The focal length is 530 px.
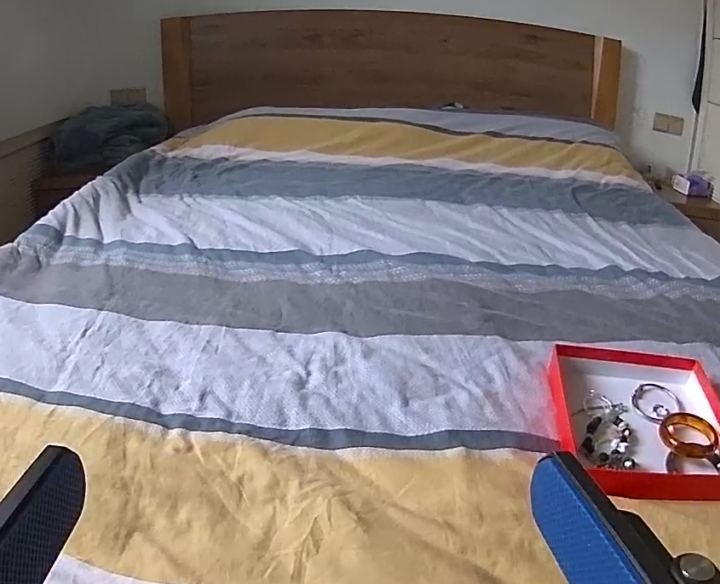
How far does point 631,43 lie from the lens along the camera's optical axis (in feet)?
6.099

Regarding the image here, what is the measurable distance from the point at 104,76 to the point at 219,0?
0.603 meters

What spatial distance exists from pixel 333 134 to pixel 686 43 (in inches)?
66.55

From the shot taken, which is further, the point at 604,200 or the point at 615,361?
the point at 604,200

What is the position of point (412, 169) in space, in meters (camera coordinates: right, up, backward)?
(0.152, 0.344, -1.456)

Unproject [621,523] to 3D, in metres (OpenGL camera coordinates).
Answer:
(0.051, -0.043, -0.084)

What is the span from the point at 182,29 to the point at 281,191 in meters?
1.118

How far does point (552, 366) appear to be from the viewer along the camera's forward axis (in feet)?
1.909

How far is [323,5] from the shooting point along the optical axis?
72.43 inches

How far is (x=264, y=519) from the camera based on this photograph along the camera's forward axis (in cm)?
40.0

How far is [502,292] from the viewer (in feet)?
2.600

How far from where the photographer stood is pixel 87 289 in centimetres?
71.9

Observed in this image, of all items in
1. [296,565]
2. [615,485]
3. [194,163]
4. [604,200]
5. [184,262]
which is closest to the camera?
[296,565]

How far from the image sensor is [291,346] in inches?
25.16

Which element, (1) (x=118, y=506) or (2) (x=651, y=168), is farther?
(2) (x=651, y=168)

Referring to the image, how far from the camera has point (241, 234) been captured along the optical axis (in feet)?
3.177

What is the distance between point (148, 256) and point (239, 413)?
45.0 cm

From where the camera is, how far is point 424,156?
1573mm

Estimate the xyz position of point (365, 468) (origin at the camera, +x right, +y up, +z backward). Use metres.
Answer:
(0.007, -0.162, -0.465)

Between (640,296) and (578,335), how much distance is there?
0.701ft

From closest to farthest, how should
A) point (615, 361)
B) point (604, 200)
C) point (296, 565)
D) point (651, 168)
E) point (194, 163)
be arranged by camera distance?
point (296, 565) < point (615, 361) < point (604, 200) < point (194, 163) < point (651, 168)

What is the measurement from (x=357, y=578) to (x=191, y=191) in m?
1.097

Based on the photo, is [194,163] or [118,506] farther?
[194,163]
